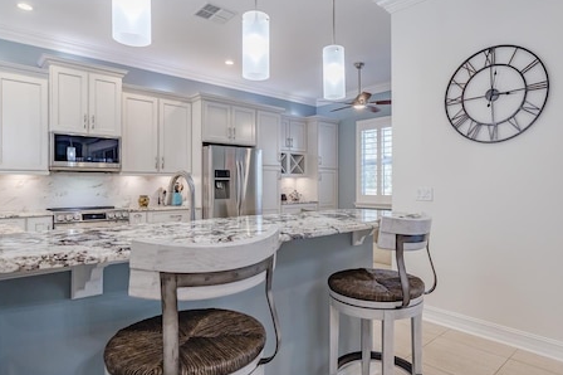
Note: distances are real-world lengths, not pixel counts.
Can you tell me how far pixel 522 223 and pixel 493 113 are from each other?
845 millimetres

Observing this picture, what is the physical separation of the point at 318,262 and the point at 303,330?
36 cm

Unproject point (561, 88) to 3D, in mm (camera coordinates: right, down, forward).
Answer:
(1898, -668, 2367)

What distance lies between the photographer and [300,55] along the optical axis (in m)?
4.75

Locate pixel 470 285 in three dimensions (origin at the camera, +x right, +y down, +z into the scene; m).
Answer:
(1.52, 0.78, 2.82)

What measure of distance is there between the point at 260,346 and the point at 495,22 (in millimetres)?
2926

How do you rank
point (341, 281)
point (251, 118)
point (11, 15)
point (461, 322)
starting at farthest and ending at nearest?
1. point (251, 118)
2. point (11, 15)
3. point (461, 322)
4. point (341, 281)

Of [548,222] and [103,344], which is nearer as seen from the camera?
[103,344]

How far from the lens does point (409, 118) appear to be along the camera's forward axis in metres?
3.21

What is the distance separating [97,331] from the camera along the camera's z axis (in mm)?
1213

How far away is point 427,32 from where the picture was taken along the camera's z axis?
10.1ft

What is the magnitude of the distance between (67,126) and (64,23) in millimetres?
1057

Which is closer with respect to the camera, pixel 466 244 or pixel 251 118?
pixel 466 244

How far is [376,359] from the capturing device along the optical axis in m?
1.91

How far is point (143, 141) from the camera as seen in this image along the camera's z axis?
4.61 m

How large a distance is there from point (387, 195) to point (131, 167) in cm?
386

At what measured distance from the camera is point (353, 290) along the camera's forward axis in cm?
155

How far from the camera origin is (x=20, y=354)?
3.56 ft

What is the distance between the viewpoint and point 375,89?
6.10 m

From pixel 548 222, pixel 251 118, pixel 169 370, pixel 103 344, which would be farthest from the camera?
pixel 251 118

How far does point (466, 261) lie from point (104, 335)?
265cm

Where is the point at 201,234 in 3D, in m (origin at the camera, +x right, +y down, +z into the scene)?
(-0.28, 0.17, 1.29)
